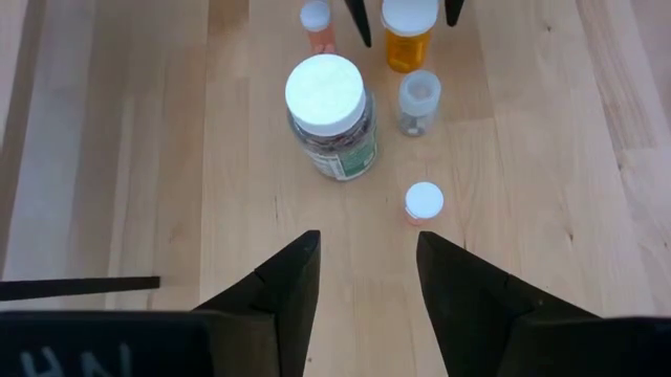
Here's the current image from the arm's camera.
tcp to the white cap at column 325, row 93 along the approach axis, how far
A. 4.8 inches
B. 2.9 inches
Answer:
A.
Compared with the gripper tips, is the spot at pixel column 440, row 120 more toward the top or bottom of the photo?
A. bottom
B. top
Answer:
B.
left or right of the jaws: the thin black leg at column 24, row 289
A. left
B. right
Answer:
A.
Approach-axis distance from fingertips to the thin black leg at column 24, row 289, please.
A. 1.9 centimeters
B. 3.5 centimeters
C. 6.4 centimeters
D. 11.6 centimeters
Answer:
C.
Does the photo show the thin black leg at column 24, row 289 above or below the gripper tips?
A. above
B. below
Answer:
B.
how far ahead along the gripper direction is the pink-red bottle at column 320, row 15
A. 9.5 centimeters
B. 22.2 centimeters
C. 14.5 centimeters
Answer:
B.
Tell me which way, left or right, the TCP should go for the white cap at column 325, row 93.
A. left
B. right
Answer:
A.
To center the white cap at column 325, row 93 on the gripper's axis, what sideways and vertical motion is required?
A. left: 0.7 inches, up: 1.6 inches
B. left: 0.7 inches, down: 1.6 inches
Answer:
A.
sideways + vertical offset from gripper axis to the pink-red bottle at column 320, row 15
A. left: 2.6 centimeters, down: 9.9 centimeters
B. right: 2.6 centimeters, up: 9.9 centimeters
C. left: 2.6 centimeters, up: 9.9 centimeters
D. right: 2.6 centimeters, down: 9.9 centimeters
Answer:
C.
